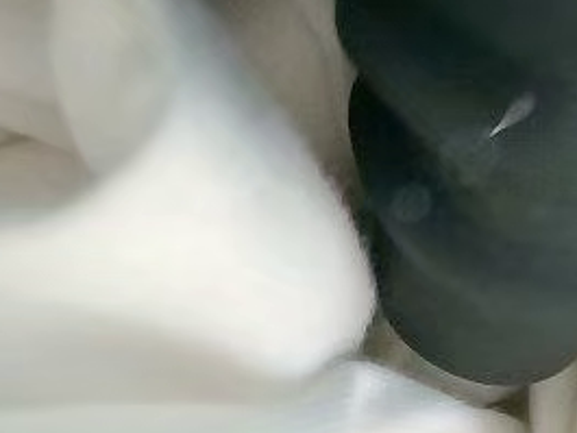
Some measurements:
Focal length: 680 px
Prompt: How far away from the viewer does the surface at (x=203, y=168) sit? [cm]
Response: approx. 7.5 cm

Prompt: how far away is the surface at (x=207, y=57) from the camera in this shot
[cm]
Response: approx. 7.7 cm

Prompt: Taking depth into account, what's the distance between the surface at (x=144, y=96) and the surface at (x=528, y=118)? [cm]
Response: approx. 3.9 cm

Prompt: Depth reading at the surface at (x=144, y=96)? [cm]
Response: approx. 7.5 cm

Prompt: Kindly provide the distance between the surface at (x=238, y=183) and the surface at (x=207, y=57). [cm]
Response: approx. 1.4 cm

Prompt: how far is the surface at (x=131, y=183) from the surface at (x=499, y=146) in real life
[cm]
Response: approx. 3.8 cm

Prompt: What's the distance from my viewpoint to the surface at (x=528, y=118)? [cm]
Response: approx. 6.7 cm

